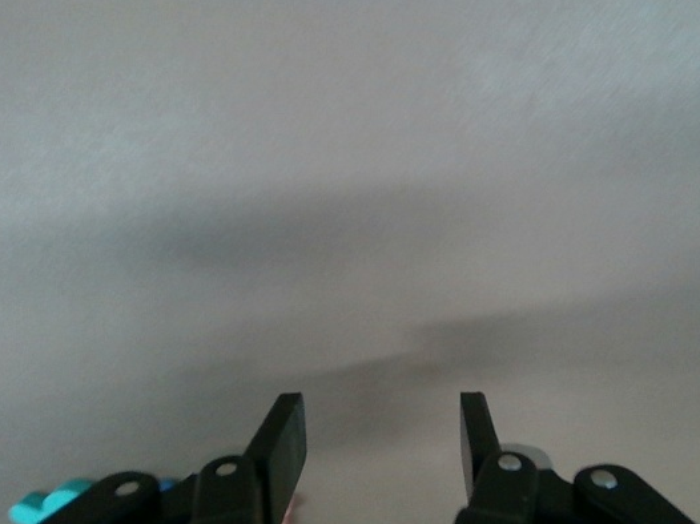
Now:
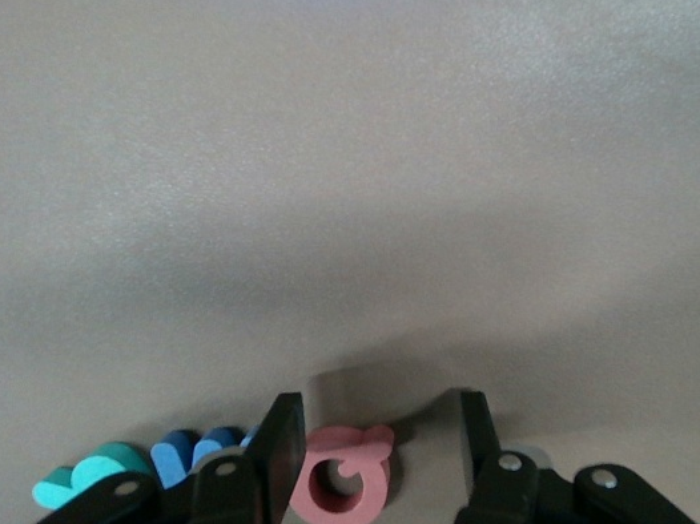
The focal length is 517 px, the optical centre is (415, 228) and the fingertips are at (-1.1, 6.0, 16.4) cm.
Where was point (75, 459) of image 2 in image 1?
[48, 487]
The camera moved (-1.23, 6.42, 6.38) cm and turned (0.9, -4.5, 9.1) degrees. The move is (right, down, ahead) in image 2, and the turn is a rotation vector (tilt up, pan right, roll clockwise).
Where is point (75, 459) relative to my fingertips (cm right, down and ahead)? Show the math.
Same point in image 1: (48, 487)
Lens distortion: small
Without the rotation = (48, 487) rotated by (-0.9, 4.5, -9.1) degrees = (146, 534)
Parallax in y = 534 − 459 = 75 px
Pixels from centre = 534 − 228 = 306 px
Depth = (focal length × move down − pixels from centre × move ahead) / parallax = (517 × 6.42 − 306 × 6.38) / 75 = (3319.14 − 1952.28) / 75 = 1366.86 / 75 = 18.2 cm
Right of the camera ≈ -12.1 cm
Down from the camera ≈ 8.3 cm
From the fingertips = (right, down, depth) − fingertips = (-12.1, 8.3, 18.2) − (-1.1, 6.0, 16.4) = (-11.0, 2.3, 1.8) cm
Would closing now pinch that exact spot? no
